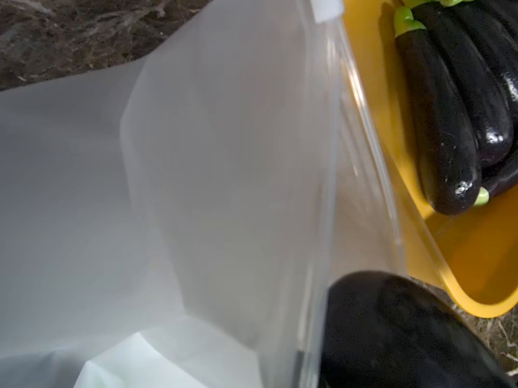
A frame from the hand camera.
With 12 o'clock as straight ahead, which is closer to the direction of the eggplant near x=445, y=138 for a viewer at the camera looking where it looks: 9 o'clock or 3 o'clock? Format: JSON
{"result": "3 o'clock"}
If this image were split down the middle into two tiles, which tile would hold the part of the yellow bin near x=480, y=253, right or left? Format: JSON
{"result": "right"}
